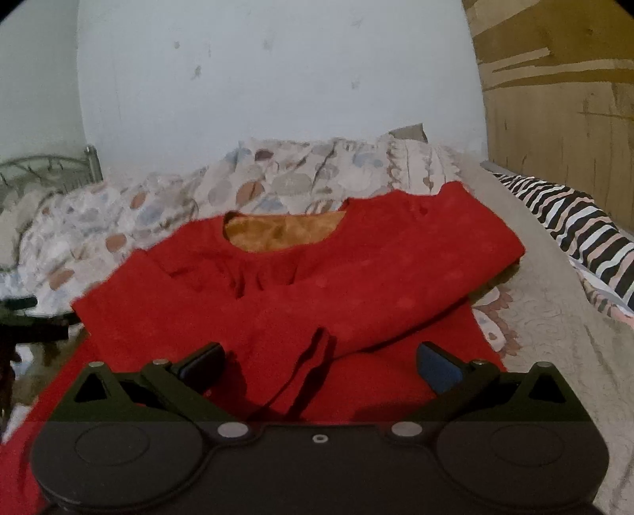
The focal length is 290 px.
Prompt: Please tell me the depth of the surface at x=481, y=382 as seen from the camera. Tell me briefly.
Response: Estimated at 7.4cm.

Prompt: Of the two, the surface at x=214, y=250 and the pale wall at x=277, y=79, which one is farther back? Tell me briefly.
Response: The pale wall at x=277, y=79, by depth.

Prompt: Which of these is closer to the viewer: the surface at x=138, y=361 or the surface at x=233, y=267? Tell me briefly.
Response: Going with the surface at x=138, y=361.

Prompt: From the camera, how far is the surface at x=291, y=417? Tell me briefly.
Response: The surface at x=291, y=417 sits about 13.0cm away.

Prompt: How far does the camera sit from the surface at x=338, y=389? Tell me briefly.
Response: Estimated at 13.8cm.

